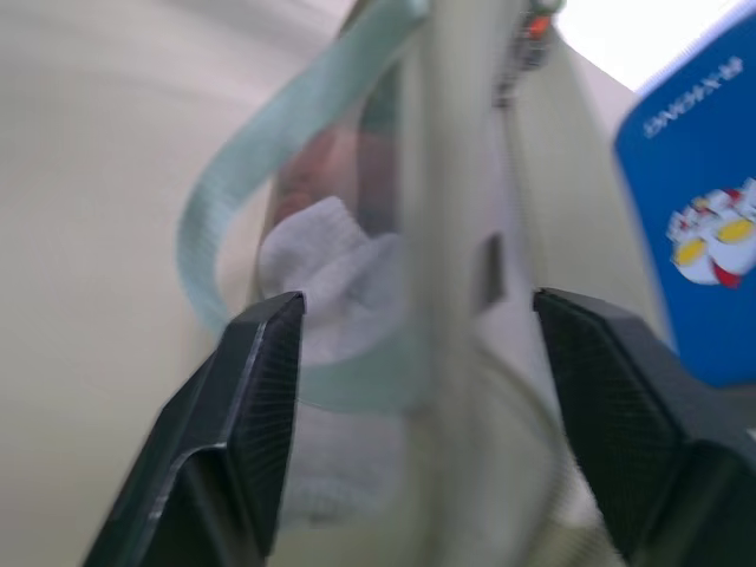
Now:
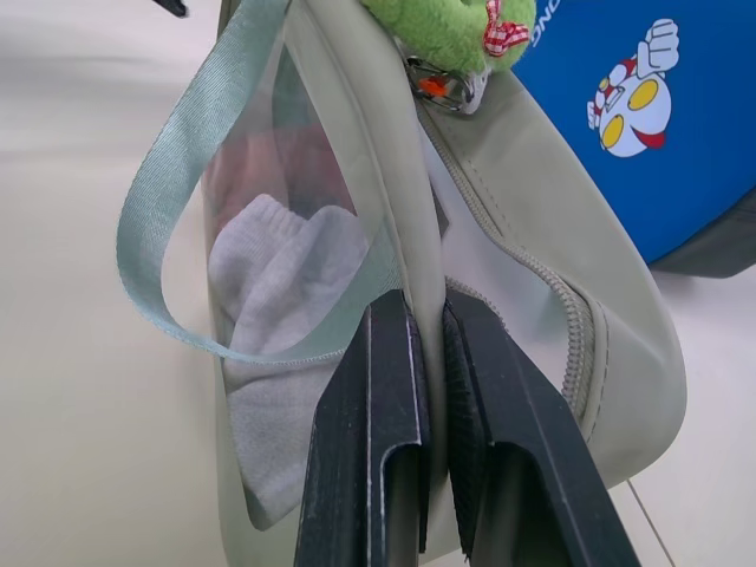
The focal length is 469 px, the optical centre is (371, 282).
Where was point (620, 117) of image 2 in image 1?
[704, 243]
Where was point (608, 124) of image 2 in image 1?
[689, 244]
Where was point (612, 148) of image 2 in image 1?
[684, 268]
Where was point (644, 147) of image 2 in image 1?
[716, 281]
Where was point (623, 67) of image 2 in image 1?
[726, 196]
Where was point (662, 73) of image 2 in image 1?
out of view
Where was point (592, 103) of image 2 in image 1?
[680, 215]
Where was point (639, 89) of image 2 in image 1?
[734, 224]
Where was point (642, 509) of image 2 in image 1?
out of view
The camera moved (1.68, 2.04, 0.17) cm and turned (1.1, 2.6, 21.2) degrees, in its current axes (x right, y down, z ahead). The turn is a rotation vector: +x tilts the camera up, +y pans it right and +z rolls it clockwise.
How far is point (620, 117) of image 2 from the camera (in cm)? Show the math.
In image 1: (704, 243)
Lens distortion: small
With the camera's turn undone = (704, 243) rotated by (-1.1, -2.6, -21.2) degrees = (639, 143)
Shift in y = 143 - 117 = 26 px
Pixels from centre = 143 - 282 = -139 px
Depth = (focal length * move down - pixels from centre * move ahead) / shift = (469 * 2.04 - (-139) * 0.17) / 26 = (956.76 - (-23.63)) / 26 = 980.39 / 26 = 37.7 cm
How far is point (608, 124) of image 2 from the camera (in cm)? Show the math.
In image 1: (689, 244)
Lens distortion: small
With the camera's turn undone = (689, 244) rotated by (-1.1, -2.6, -21.2) degrees = (626, 149)
Shift in y = 149 - 124 = 25 px
Pixels from centre = 149 - 282 = -133 px
Depth = (focal length * move down - pixels from centre * move ahead) / shift = (469 * 2.04 - (-133) * 0.17) / 25 = (956.76 - (-22.61)) / 25 = 979.37 / 25 = 39.2 cm
